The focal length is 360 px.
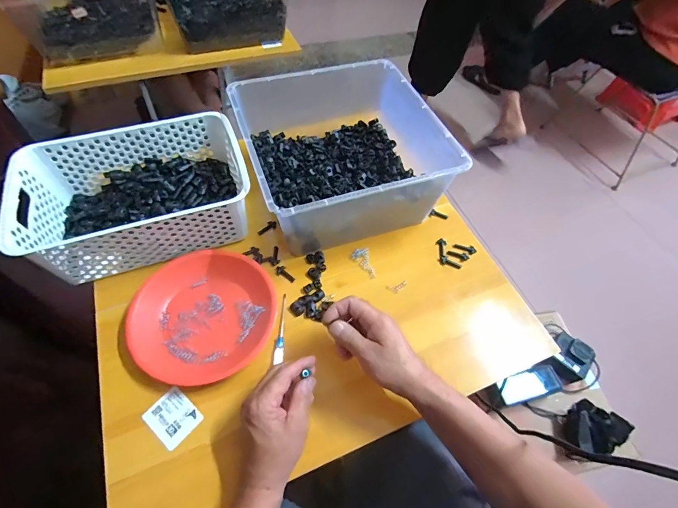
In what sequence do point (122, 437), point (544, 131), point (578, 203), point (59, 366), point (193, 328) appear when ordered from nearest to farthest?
1. point (122, 437)
2. point (193, 328)
3. point (59, 366)
4. point (578, 203)
5. point (544, 131)

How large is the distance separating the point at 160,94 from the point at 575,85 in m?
1.759

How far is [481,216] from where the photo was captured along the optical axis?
64.94 inches

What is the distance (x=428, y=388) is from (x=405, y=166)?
41.7cm

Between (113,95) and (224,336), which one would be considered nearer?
(224,336)

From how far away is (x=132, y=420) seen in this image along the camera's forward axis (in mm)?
435

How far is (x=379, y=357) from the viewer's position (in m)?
0.392

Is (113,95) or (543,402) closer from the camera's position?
(543,402)

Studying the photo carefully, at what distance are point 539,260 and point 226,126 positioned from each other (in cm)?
148.5

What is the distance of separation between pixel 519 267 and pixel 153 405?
162.5cm

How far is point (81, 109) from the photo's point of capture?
1338 millimetres

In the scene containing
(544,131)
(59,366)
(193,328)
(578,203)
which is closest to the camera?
(193,328)

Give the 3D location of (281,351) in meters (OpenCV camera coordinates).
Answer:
(-0.077, 0.132, 0.486)

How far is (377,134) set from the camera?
27.37 inches

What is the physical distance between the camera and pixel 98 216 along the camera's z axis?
57.1cm

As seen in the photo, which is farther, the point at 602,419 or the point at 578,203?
the point at 578,203

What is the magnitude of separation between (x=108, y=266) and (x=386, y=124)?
0.531 metres

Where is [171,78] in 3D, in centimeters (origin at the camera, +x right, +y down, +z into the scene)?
(-55.4, -58.3, 119.0)

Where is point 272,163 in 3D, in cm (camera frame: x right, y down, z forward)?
(-11.5, -15.6, 61.9)

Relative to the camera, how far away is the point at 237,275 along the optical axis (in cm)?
53.9

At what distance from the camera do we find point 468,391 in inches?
20.23

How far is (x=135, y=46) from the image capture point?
0.875m

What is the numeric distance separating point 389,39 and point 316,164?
61.63 inches
